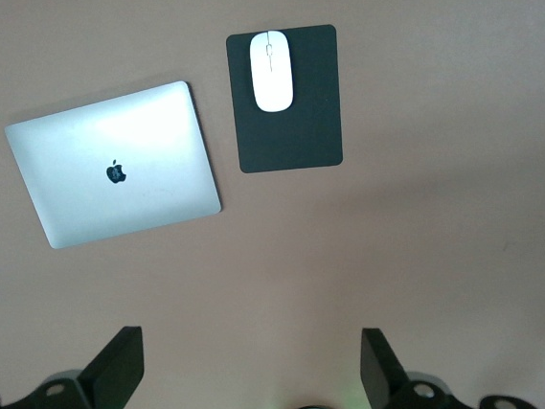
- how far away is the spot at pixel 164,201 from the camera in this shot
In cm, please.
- About 61.2 cm.
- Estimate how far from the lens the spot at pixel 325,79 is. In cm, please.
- About 56.4 cm.
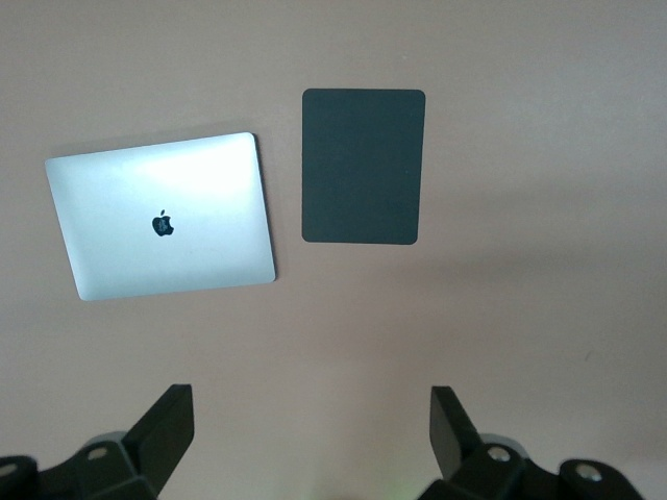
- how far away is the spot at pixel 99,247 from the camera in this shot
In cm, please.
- About 59.5 cm.
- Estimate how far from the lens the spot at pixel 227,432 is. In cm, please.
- About 65.7 cm.
